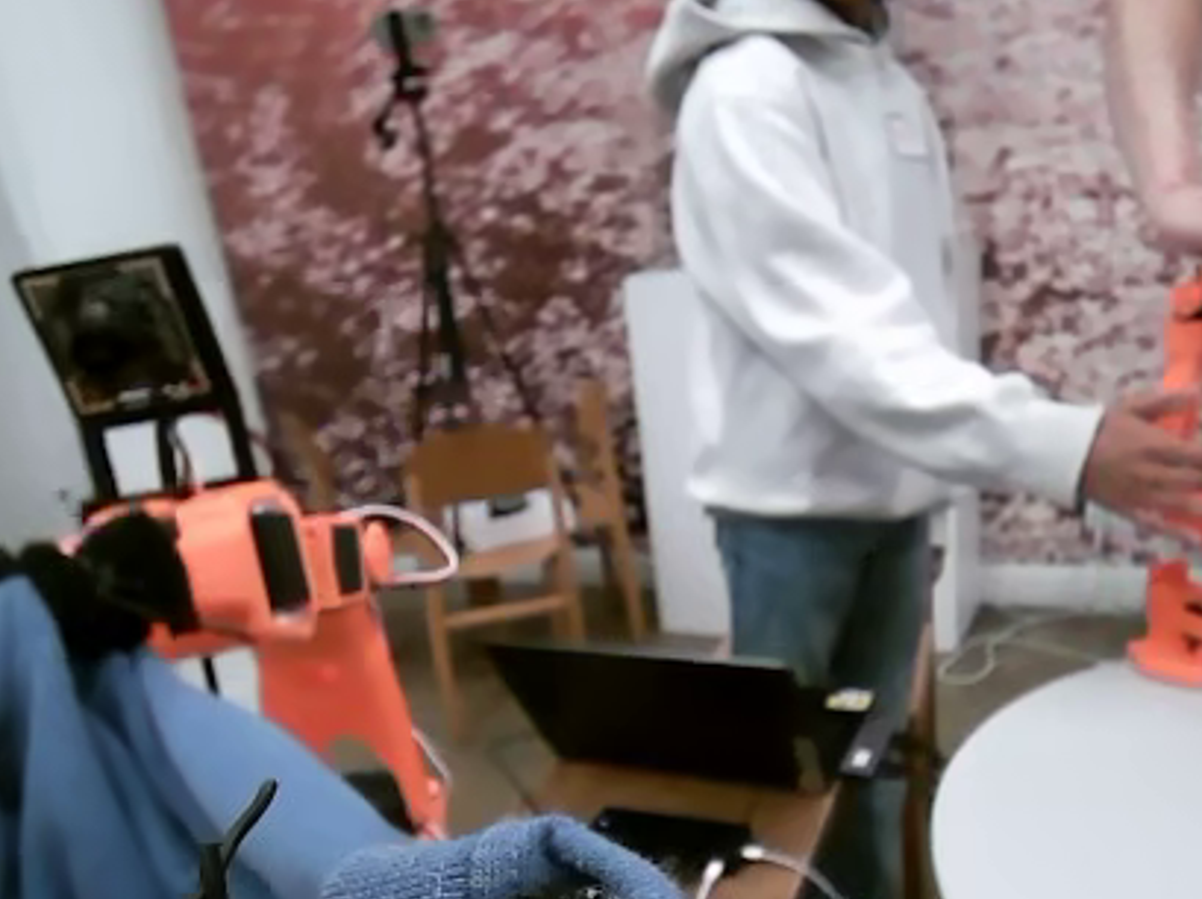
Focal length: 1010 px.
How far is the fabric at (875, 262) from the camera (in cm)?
84.1
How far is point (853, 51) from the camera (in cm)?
83.3
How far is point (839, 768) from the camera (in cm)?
86.9
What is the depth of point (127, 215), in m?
1.670
